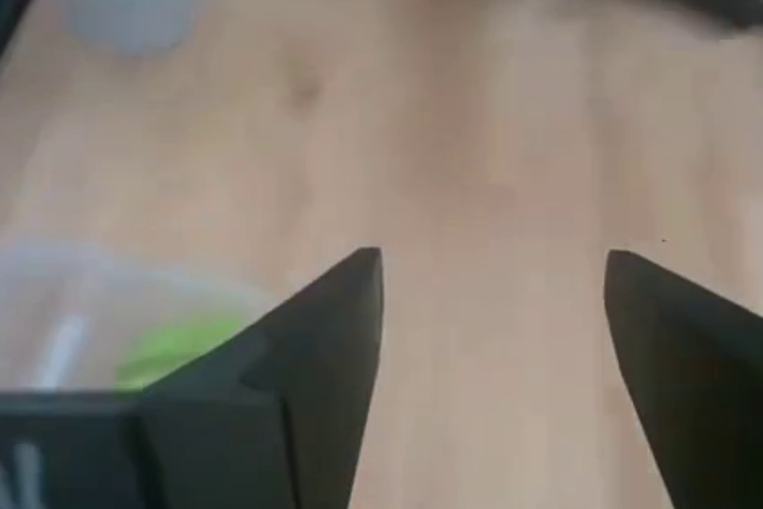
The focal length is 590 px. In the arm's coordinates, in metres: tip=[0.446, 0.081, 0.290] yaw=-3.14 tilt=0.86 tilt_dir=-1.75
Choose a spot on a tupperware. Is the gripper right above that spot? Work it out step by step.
Tupperware: at (53, 316)
Going straight down, the gripper lands at: (349, 432)
Gap right in the picture ~ -0.186 m
Gap up in the picture ~ 0.060 m
Picture right, in the arm's axes = (cos(yaw), sin(yaw)) = (cos(-3.14), sin(-3.14)) = (-1.000, -0.002)
Picture up, in the arm's axes = (-sin(yaw), cos(yaw)) = (0.002, -1.000)
Move = gap right * picture right + gap up * picture up = -0.186 * (-1.000, -0.002) + 0.060 * (0.002, -1.000) = (0.186, -0.060) m
New position = tip + move = (0.446, 0.081) + (0.186, -0.060) = (0.632, 0.021) m
Distance to move = sqrt(0.186**2 + (-0.060)**2) = 0.195 m
Lined up (within 0.02 m)? 0.195 >= 0.02, so no
